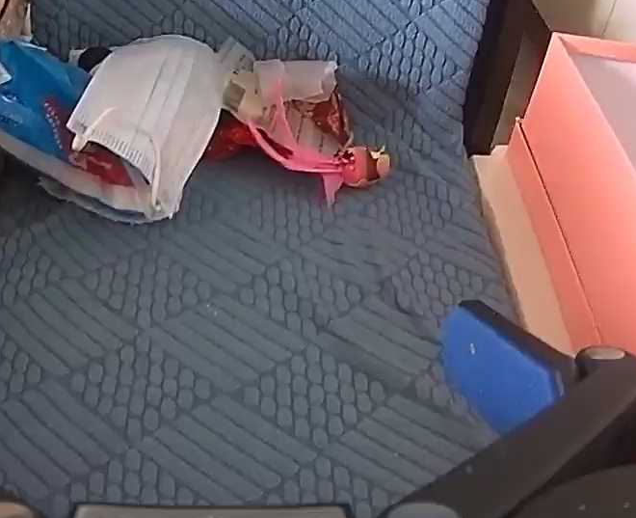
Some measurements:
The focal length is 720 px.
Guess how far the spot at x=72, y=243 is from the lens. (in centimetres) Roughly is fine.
Roughly 51 cm.

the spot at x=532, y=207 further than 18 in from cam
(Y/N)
Y

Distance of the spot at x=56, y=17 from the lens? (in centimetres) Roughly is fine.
Close to 52 cm.

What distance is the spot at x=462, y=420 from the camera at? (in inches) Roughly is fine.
Somewhere near 19 in.

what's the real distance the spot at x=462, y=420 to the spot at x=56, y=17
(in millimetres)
Approximately 427 mm.

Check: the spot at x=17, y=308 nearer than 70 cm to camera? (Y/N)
Y

